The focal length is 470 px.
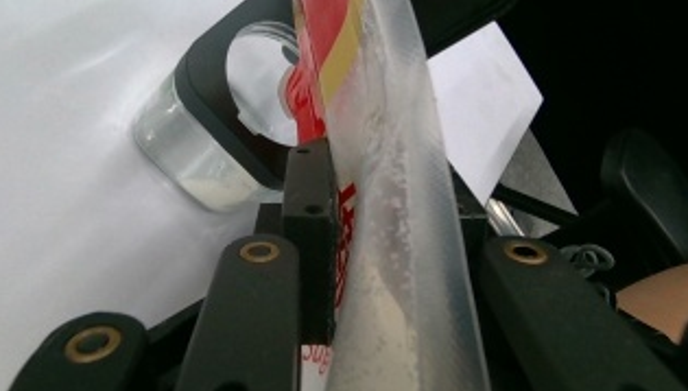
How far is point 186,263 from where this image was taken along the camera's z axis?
0.783 feet

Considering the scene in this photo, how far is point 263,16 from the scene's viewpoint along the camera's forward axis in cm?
19.5

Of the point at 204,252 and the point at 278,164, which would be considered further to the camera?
the point at 204,252

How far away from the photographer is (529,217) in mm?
1518

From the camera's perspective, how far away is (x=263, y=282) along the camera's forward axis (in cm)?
7.0

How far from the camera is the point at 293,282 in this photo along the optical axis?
2.77 inches

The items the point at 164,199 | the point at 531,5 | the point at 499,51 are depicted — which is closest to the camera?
the point at 164,199

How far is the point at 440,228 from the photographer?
75 mm

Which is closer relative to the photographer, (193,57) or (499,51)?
(193,57)

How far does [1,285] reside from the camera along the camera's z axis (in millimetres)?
188

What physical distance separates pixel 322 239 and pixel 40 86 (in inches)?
7.68

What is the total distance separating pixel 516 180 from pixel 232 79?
130.0cm

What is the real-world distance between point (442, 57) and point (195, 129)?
265mm

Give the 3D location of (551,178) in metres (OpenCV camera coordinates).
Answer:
(0.646, -0.056, 1.518)

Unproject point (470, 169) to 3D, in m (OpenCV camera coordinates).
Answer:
(0.103, -0.022, 0.395)

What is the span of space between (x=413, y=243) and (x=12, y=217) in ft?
0.642

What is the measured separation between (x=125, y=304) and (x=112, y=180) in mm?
60

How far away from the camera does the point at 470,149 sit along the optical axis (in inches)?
15.72

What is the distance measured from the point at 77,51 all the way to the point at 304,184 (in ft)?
0.624

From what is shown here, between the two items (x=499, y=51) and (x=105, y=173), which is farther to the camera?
(x=499, y=51)

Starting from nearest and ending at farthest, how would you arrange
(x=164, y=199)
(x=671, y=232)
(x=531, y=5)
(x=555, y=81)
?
1. (x=164, y=199)
2. (x=671, y=232)
3. (x=531, y=5)
4. (x=555, y=81)

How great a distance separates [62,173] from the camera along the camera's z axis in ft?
0.686

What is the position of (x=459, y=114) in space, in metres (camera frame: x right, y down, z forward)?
(0.096, -0.068, 0.397)
